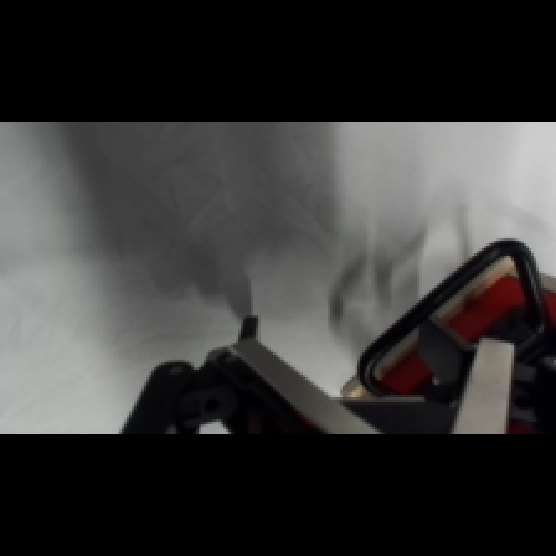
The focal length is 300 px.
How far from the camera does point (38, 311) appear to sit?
13.6 cm

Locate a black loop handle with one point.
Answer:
(462, 289)

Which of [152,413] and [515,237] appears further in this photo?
[515,237]

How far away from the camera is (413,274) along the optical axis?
184 mm

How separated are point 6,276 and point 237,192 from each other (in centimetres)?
10.5

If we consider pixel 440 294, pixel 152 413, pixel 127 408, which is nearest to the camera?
pixel 152 413

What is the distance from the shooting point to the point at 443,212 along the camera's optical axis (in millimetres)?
174

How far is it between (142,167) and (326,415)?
0.120m

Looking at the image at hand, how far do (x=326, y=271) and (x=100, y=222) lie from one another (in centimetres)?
11.2

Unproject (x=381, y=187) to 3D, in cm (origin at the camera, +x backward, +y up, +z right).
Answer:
(-15.8, 5.0, 5.4)

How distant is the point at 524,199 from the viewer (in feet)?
0.610

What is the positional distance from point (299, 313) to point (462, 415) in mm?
106

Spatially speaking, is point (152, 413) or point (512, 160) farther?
point (512, 160)

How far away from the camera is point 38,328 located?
13.9 centimetres

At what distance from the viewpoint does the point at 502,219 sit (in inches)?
7.35

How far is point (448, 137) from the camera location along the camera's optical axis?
0.159 metres

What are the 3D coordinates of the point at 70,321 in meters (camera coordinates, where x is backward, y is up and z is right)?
(-0.141, -0.019, -0.098)

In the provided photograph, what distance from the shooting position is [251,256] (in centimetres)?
15.3
